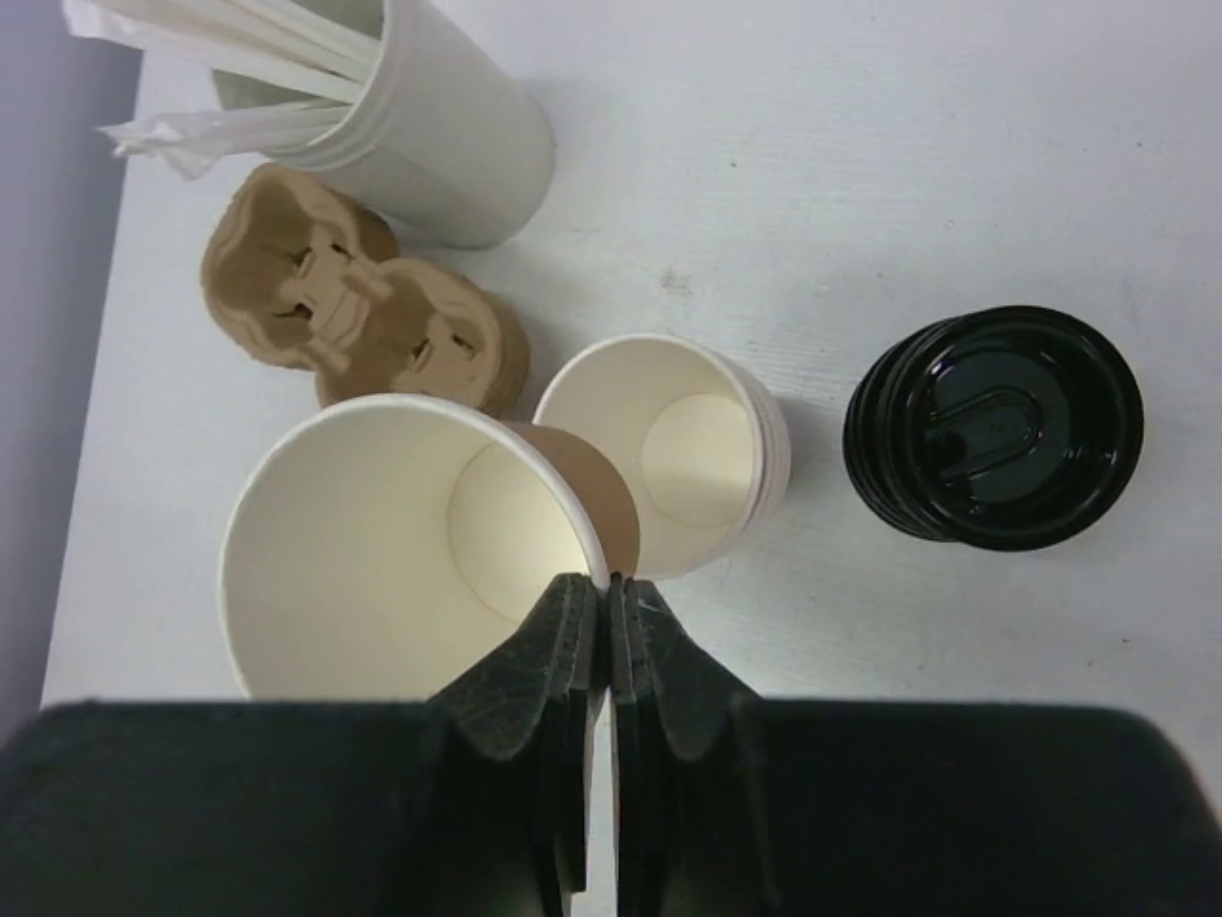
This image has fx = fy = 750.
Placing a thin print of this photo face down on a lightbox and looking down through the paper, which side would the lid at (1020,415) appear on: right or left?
left
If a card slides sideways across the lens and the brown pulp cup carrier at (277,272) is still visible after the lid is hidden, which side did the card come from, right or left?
right
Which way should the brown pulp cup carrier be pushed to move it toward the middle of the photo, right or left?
right
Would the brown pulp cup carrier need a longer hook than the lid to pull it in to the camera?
yes
